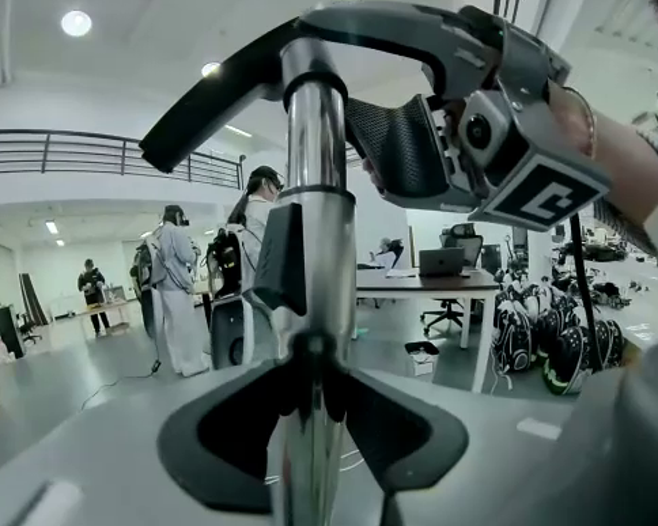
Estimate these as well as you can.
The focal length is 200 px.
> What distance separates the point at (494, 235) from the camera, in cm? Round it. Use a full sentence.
The distance from the camera to the point at (494, 235) is 516cm.
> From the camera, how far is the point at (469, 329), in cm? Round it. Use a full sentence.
From the viewpoint of this photo, the point at (469, 329) is 200cm away.
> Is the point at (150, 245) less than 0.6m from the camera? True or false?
false
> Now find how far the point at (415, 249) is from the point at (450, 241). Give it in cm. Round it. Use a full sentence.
The estimated distance from the point at (415, 249) to the point at (450, 241) is 342cm.
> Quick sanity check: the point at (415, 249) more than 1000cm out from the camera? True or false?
false
